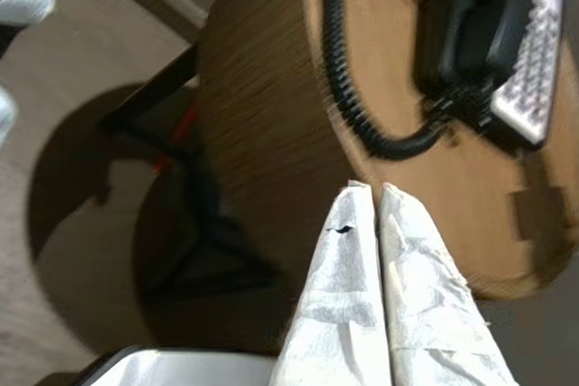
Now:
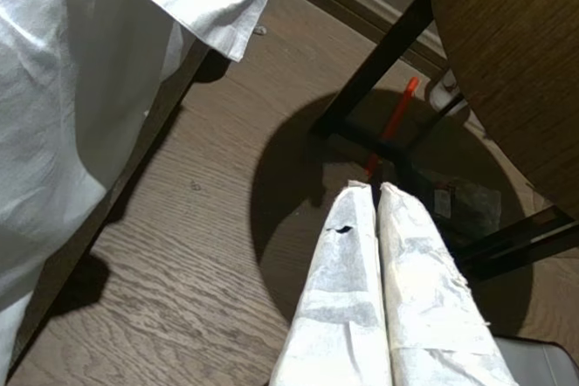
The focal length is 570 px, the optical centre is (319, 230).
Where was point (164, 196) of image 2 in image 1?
out of view
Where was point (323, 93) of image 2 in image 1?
[119, 84]
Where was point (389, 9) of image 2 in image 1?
[192, 8]
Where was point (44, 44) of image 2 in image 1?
out of view
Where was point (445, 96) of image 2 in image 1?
hidden
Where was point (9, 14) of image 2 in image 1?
out of view
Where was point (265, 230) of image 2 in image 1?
[44, 229]
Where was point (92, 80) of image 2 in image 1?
out of view
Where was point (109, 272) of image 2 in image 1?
out of view
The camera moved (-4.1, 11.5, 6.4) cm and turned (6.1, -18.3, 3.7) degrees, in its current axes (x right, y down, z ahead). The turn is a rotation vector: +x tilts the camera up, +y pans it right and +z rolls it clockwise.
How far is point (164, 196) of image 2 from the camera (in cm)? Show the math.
Match in image 1: out of view, so can't triangulate
Depth ≈ 83.1 cm
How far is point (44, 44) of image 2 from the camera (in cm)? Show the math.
Match in image 1: out of view, so can't triangulate
Depth ≈ 23.1 cm
